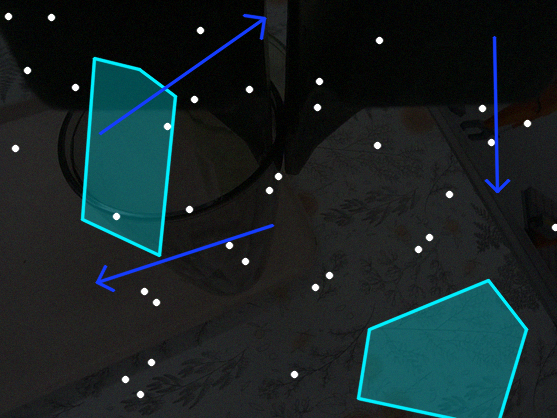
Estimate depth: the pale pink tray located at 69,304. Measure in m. 0.294
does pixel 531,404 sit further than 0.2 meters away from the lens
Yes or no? Yes
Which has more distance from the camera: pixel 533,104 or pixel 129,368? pixel 533,104
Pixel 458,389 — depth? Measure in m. 0.309
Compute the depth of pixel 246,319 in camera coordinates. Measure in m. 0.309
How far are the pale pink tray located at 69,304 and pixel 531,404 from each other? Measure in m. 0.428
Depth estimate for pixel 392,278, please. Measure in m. 0.335
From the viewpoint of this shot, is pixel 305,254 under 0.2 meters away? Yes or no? No
